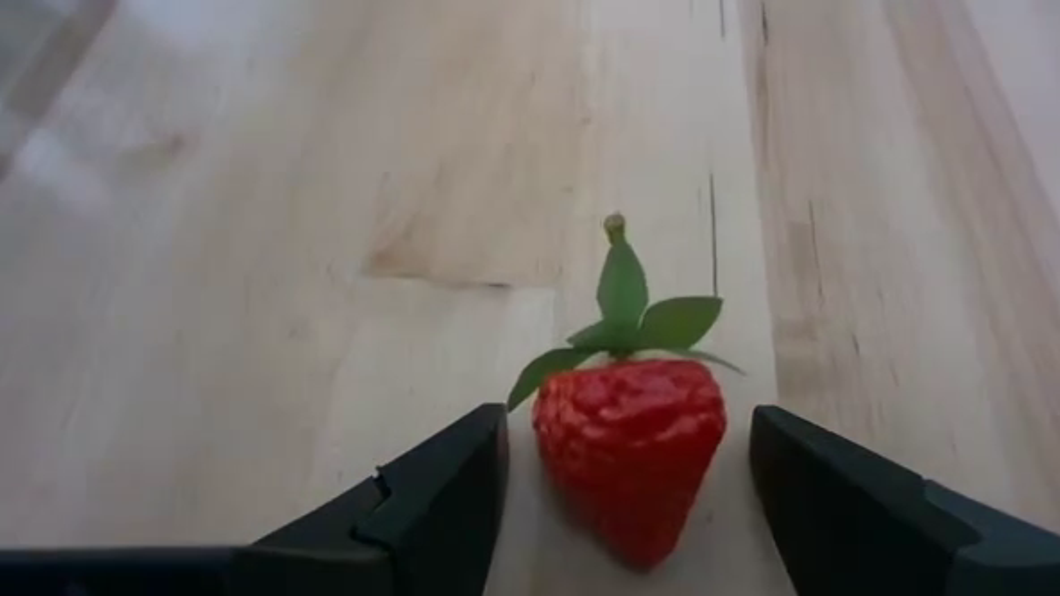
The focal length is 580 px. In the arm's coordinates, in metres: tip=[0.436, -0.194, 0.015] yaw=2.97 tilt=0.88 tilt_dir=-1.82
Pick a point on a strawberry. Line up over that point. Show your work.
Strawberry: at (631, 423)
Going straight down, the gripper lands at: (631, 429)
Error right in the image: about -0.004 m
Error up in the image: about -0.007 m
Image right, in the arm's axes = (cos(yaw), sin(yaw)) = (cos(2.97), sin(2.97)) = (-0.985, 0.171)
Image up, in the arm's axes = (-sin(yaw), cos(yaw)) = (-0.171, -0.985)
Move = error right * image right + error up * image up = -0.004 * (-0.985, 0.171) + (-0.007) * (-0.171, -0.985) = (0.005, 0.006) m
Goal = tip + move = (0.436, -0.194) + (0.005, 0.006) = (0.441, -0.188) m
Length of the move = sqrt(0.005^2 + 0.006^2) = 0.008 m
Already lined up (within 0.02 m)? 0.008 < 0.02, so yes
